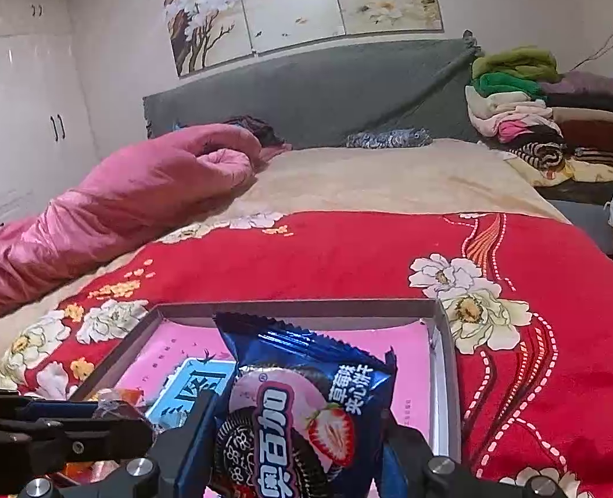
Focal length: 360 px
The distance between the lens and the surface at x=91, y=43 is 2.29 m.
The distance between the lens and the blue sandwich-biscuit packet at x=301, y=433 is 0.08 m.
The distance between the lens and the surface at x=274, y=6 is 1.98 m.
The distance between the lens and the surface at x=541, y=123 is 1.24 m.
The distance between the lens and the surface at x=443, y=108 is 1.78 m.
